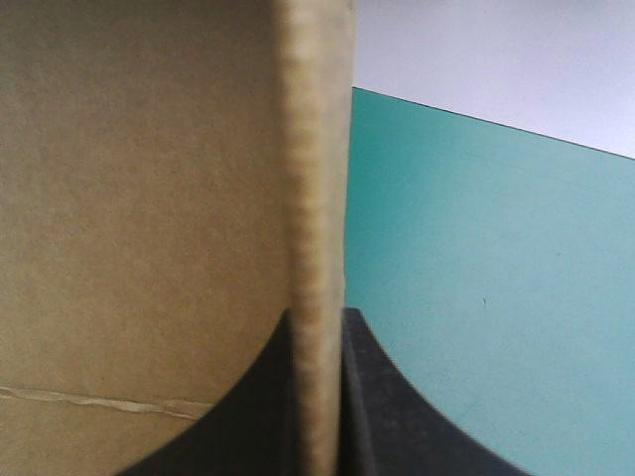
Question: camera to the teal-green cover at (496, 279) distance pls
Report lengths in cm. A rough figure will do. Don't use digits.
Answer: Forty-seven centimetres

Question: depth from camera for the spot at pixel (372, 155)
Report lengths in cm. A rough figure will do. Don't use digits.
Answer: Fifty-eight centimetres

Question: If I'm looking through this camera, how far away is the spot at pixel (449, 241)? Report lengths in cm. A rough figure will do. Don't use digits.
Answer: Fifty centimetres

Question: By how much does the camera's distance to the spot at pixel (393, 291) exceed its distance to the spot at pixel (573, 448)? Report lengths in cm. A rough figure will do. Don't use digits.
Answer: Ten centimetres

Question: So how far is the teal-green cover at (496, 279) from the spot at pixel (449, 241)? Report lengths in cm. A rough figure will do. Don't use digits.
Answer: Six centimetres

